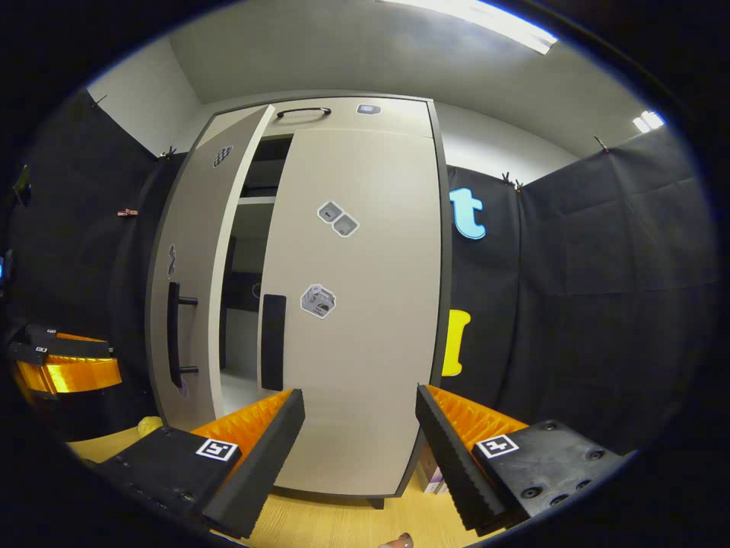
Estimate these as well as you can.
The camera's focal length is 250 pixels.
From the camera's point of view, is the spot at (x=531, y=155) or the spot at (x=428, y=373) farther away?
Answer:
spot at (x=531, y=155)
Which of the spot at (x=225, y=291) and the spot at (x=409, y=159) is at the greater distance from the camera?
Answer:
spot at (x=225, y=291)
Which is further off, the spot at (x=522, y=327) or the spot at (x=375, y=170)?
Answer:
spot at (x=522, y=327)
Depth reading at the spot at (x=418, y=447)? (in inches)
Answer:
10.8
